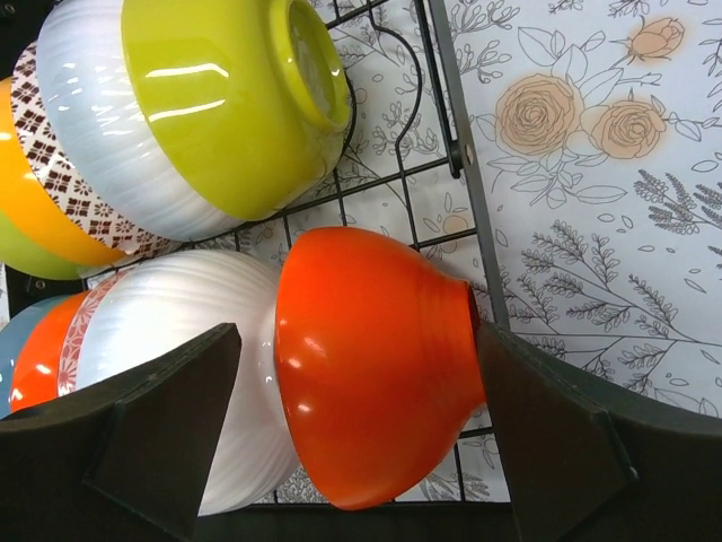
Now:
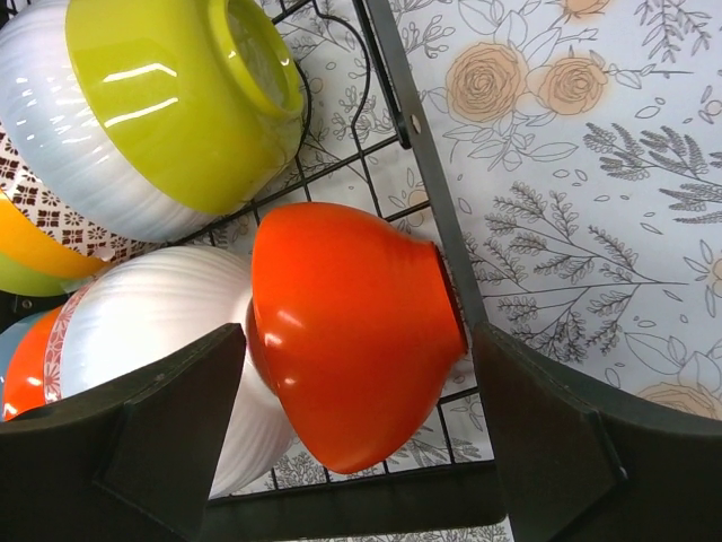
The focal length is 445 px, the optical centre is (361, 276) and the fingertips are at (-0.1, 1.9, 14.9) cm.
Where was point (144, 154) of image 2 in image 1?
[184, 152]
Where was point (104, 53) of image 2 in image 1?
[159, 48]
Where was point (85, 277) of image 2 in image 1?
[103, 266]
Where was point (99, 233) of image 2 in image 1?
[127, 226]
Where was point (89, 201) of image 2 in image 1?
[123, 196]
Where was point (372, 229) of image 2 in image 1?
[407, 263]
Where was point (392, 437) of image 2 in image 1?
[401, 479]
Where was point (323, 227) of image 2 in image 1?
[357, 255]
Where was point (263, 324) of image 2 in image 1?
[284, 346]
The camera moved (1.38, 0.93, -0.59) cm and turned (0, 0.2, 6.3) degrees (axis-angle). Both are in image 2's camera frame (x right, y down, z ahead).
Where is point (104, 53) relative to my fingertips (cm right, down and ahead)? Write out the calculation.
In image 1: (159, 48)
Lens distortion: small
Corrected for the turn = (159, 48) rotated by (0, -0.2, -6.3) degrees = (133, 71)
Shift in x = 133 - 104 = 29 px
Pixels from centre = 133 - 361 = -228 px
Depth = (focal length · move right - pixels from centre · move ahead) / shift = (445 · 1.38 - (-228) · (-0.59)) / 29 = (614.1 - 134.52) / 29 = 479.58 / 29 = 16.5 cm
Right of the camera ≈ -9.7 cm
Down from the camera ≈ -8.4 cm
Offset = (right, down, depth) - fingertips = (-9.7, -8.4, 16.5) - (-0.1, 1.9, 14.9) = (-9.6, -10.3, 1.6) cm
Between the fingers? no
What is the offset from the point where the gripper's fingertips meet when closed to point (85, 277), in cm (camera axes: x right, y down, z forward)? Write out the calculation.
In image 1: (103, 266)
Lens distortion: small, but there's too little parallax to triangulate reliably
Depth by eye ≈ 24.9 cm
Right of the camera ≈ -15.7 cm
Down from the camera ≈ 0.1 cm
Offset = (right, down, depth) - fingertips = (-15.7, 0.1, 24.9) - (-0.1, 1.9, 14.9) = (-15.6, -1.8, 10.0) cm
Between the fingers? no
